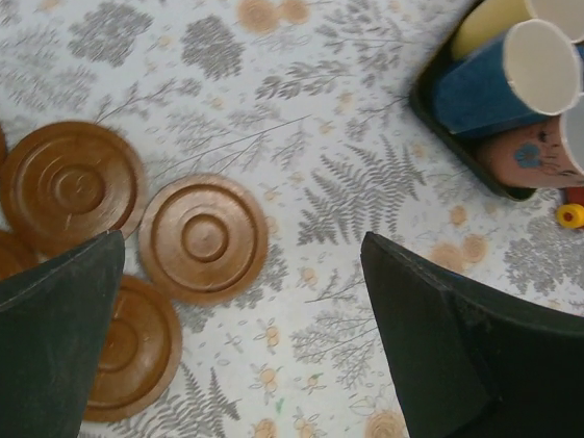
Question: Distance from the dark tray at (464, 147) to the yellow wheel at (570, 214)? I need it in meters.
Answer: Approximately 0.157 m

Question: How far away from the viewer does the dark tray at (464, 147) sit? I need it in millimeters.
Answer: Approximately 424 mm

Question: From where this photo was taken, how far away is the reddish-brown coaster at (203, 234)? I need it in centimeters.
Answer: Approximately 34.3 cm

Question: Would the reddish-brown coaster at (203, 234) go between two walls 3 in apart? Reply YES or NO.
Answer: NO

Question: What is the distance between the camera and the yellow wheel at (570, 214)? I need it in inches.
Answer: Approximately 17.8 in

